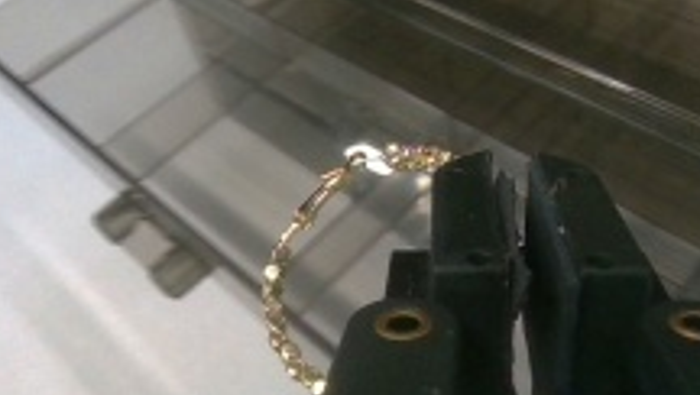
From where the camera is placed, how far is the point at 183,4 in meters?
0.270

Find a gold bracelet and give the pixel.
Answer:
(299, 260)

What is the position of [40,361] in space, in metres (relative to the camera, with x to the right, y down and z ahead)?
(-0.107, 0.057, 0.263)

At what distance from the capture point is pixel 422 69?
0.190 metres

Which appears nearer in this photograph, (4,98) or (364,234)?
(364,234)

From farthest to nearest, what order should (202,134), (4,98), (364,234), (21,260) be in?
(4,98)
(202,134)
(21,260)
(364,234)

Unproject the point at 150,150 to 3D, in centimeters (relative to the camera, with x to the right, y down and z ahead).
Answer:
(-8.6, -2.1, 32.4)

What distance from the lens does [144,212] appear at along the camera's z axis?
177 millimetres

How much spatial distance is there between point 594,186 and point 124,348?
20.9 centimetres

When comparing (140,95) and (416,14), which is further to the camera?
(140,95)

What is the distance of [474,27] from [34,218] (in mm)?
217

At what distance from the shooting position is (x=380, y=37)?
194 millimetres

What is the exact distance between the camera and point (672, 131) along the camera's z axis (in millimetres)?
140

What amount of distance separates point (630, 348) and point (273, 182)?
23.3 cm

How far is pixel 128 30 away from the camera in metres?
0.267

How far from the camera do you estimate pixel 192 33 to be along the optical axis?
28.8 centimetres

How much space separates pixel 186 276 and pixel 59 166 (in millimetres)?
187

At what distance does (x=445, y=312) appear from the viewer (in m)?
0.073
